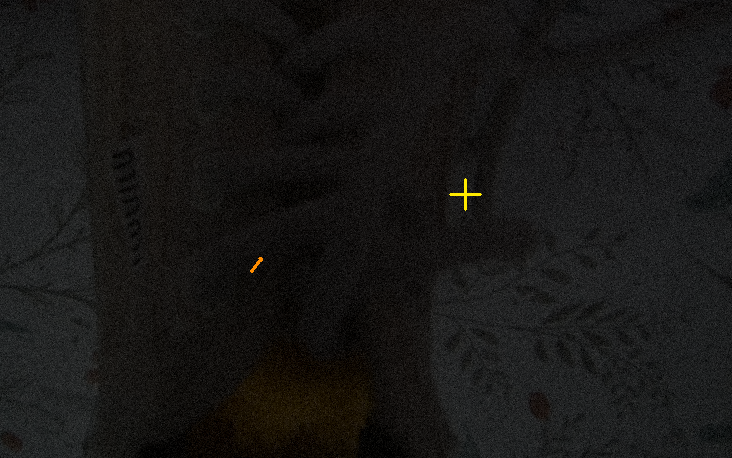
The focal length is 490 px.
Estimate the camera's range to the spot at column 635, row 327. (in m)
0.176
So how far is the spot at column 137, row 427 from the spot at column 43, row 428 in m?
0.110
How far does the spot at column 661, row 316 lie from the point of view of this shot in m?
0.177
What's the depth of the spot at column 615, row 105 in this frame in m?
0.158
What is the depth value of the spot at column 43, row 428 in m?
0.155
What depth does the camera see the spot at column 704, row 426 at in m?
0.188
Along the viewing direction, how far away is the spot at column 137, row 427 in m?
0.079
